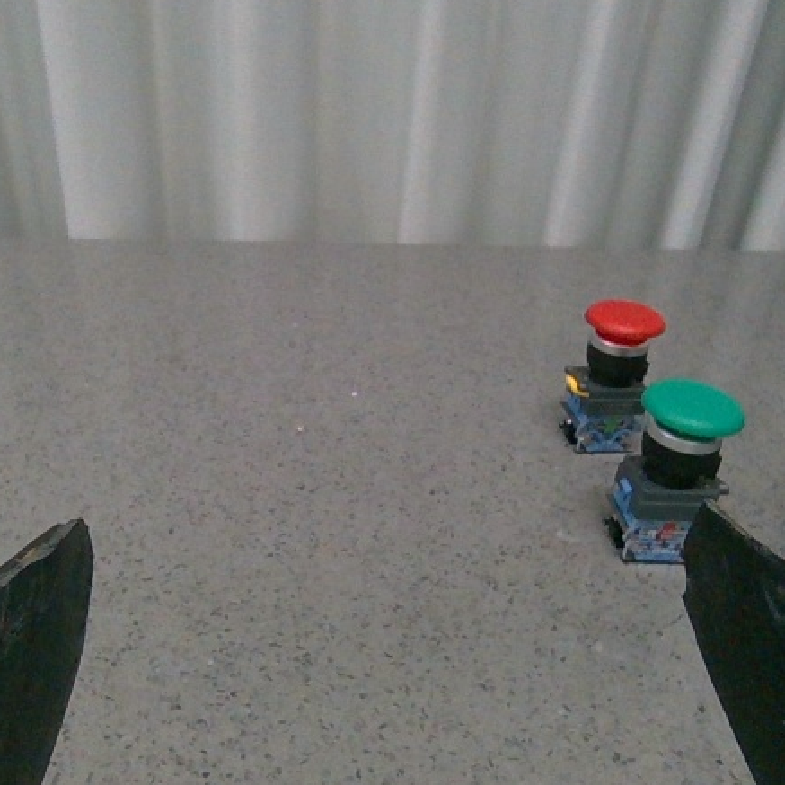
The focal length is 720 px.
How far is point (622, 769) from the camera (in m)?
0.23
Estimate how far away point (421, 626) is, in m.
0.28
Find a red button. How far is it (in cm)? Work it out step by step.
Pixel: (624, 322)
Endpoints: (588, 323), (663, 323)
Size in the image = 663 − 588 = 75 px
Real size ≈ 3.6 cm
Depth = focal length × real size / size in the image = 720 × 3.6 / 75 = 34.6 cm
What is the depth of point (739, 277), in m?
0.63
